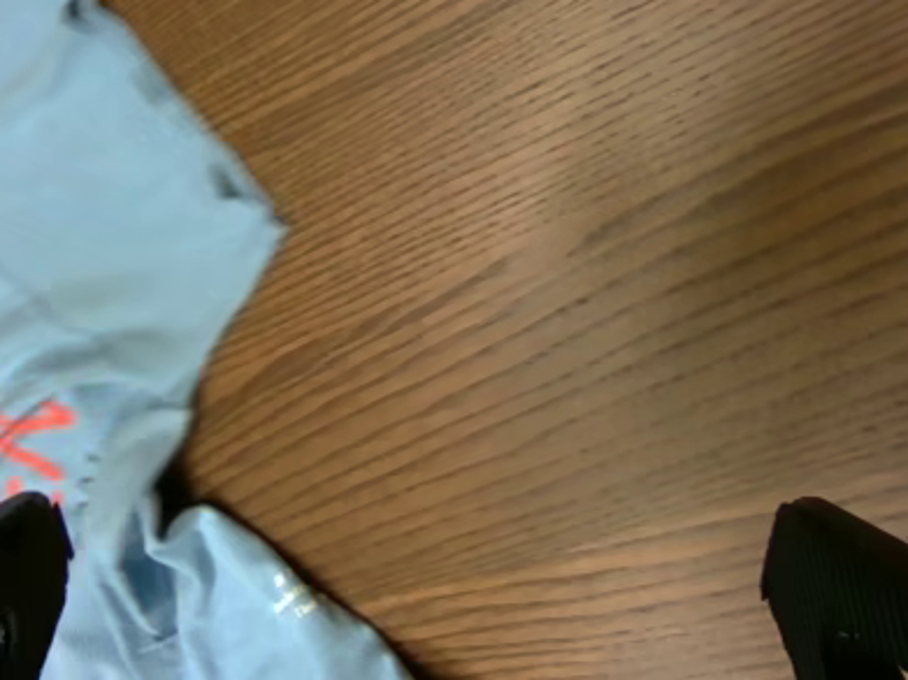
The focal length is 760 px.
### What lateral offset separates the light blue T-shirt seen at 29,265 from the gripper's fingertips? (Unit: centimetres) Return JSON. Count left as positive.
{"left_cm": 19.5}

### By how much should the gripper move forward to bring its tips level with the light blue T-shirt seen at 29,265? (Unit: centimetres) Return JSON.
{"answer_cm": 26.6}

